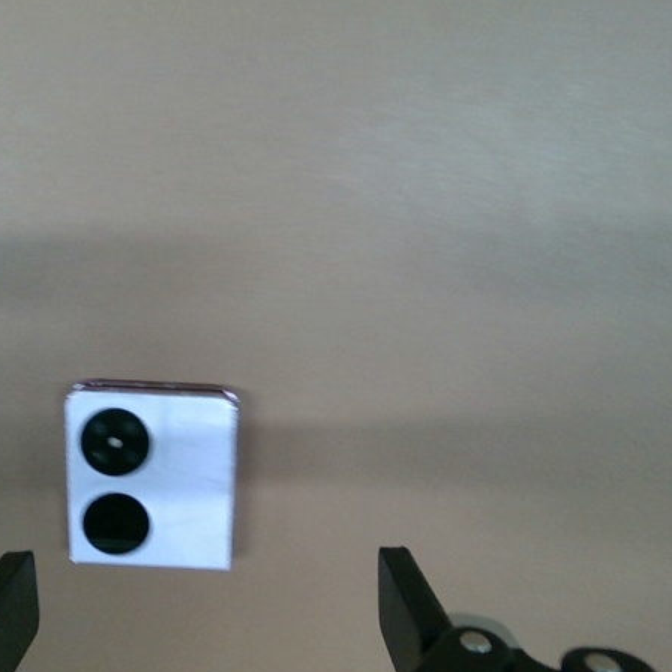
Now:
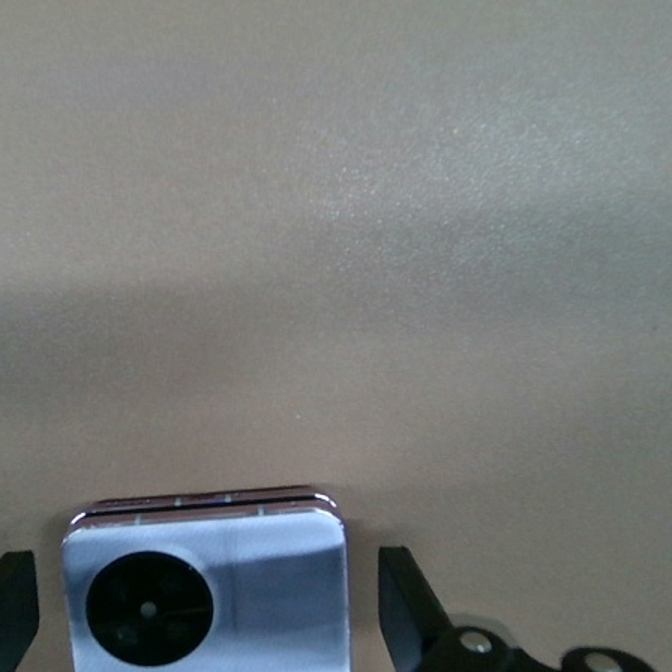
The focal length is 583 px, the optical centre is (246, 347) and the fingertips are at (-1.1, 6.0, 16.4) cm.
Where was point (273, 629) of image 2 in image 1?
[188, 465]
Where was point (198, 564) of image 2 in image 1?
[146, 420]
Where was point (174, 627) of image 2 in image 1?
[129, 455]
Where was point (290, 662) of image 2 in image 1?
[195, 486]
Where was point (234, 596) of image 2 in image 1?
[166, 442]
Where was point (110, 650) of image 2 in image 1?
[90, 463]
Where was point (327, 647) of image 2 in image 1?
[218, 481]
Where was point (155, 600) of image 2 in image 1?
[119, 438]
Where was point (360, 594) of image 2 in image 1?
[247, 457]
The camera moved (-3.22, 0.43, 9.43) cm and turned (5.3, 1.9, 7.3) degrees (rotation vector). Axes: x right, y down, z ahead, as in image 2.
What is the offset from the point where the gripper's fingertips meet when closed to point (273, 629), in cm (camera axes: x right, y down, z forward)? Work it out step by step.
Match in image 1: (188, 465)
Lens distortion: small
Without the rotation = (188, 465) rotated by (-5.3, -1.9, -7.3) degrees = (186, 531)
Shift in y = 531 − 629 = -98 px
Pixels from centre = 531 − 347 = 184 px
Depth = (focal length × move down − pixels from centre × move ahead) / shift = (583 × 0.43 − 184 × 9.43) / (-98) = (250.69 − 1735.12) / (-98) = -1484.43 / (-98) = 15.1 cm
Right of the camera = (x − centre x) × depth / focal length = (273 − 246) × 15.1 / 583 = 0.7 cm
Down from the camera = (y − centre y) × depth / focal length = (629 − 347) × 15.1 / 583 = 7.3 cm
From the fingertips = (right, down, depth) − fingertips = (0.7, 7.3, 15.1) − (-1.1, 6.0, 16.4) = (1.8, 1.3, -1.3) cm
Between the fingers? maybe
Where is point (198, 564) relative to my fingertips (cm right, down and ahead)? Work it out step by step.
Match in image 1: (146, 420)
Lens distortion: small
Without the rotation = (146, 420) rotated by (-5.3, -1.9, -7.3) degrees = (138, 490)
Shift in y = 490 − 564 = -74 px
Pixels from centre = 490 − 347 = 143 px
Depth = (focal length × move down − pixels from centre × move ahead) / shift = (583 × 0.43 − 143 × 9.43) / (-74) = (250.69 − 1348.49) / (-74) = -1097.8 / (-74) = 14.8 cm
Right of the camera = (x − centre x) × depth / focal length = (198 − 246) × 14.8 / 583 = -1.2 cm
Down from the camera = (y − centre y) × depth / focal length = (564 − 347) × 14.8 / 583 = 5.5 cm
From the fingertips = (right, down, depth) − fingertips = (-1.2, 5.5, 14.8) − (-1.1, 6.0, 16.4) = (-0.1, -0.5, -1.6) cm
Between the fingers? yes
